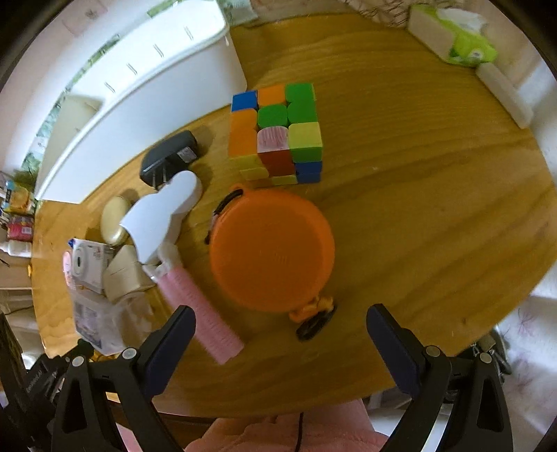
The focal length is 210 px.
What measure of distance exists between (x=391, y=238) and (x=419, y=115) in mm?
133

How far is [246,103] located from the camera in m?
0.12

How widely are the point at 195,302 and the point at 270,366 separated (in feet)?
0.27

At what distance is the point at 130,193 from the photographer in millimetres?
197

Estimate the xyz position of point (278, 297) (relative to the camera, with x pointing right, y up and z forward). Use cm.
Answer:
(-0.2, -3.1, 12.5)

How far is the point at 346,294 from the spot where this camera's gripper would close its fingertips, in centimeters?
5.5

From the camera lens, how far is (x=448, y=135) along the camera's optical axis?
5.71 inches

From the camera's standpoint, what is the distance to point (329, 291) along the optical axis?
0.16 m

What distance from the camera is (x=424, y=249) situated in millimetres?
147

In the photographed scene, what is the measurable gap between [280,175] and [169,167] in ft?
0.34

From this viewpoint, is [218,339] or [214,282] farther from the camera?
[214,282]

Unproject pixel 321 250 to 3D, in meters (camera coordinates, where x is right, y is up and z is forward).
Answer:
(0.022, -0.003, 0.120)

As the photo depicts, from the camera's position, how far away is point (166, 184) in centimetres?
16.5

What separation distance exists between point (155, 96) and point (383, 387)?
0.31 metres

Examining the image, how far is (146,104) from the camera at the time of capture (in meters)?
0.13

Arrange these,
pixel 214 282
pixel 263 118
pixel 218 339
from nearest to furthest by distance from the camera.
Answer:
pixel 263 118, pixel 218 339, pixel 214 282

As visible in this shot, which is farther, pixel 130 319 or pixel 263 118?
pixel 130 319

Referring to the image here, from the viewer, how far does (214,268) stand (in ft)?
0.42

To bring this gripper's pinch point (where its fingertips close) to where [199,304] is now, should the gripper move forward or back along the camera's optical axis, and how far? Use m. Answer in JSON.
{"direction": "forward", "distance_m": 0.022}

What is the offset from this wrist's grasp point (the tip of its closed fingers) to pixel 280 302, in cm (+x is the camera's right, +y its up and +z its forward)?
(-0.2, 0.3, -0.4)

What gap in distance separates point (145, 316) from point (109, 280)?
0.179 feet

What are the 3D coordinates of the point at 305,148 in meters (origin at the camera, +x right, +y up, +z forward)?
(0.013, 0.054, 0.110)

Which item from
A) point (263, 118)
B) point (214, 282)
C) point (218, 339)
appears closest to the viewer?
point (263, 118)

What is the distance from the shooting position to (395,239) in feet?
0.50

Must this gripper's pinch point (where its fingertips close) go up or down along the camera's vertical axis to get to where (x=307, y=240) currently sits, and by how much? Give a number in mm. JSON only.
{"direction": "up", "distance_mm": 40}

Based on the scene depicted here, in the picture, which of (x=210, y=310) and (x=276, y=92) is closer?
(x=276, y=92)

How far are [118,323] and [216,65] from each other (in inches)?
10.13
